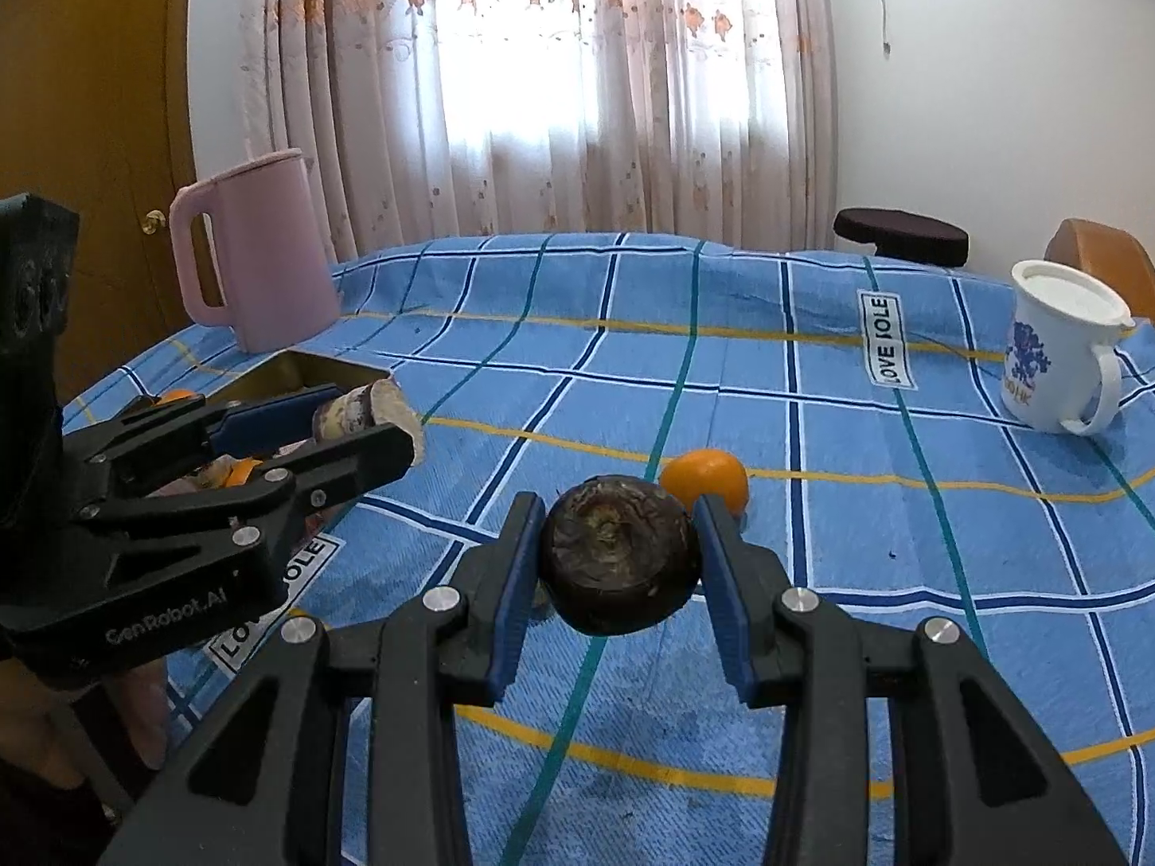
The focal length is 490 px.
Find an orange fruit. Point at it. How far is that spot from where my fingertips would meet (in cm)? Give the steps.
Where the fingertips would meet: at (619, 514), depth ≈ 12.9 cm
Orange fruit: at (704, 472), depth ≈ 21.0 cm
Forward = object depth - fingertip depth = 21.0 - 12.9 = 8.1 cm
Right of the fingertips ≈ 3.8 cm
Down from the fingertips ≈ 0.4 cm
Straight-line distance = sqrt(forward^2 + right^2 + down^2) = sqrt(8.1^2 + 3.8^2 + 0.4^2) = 9.0 cm
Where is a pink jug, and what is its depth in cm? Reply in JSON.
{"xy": [271, 260], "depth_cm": 42.2}
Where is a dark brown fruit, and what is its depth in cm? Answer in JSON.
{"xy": [620, 562], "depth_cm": 10.3}
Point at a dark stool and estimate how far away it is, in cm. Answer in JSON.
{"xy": [899, 235], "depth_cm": 163.1}
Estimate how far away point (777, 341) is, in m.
0.36
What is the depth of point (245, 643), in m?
0.14
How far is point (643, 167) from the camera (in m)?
1.44
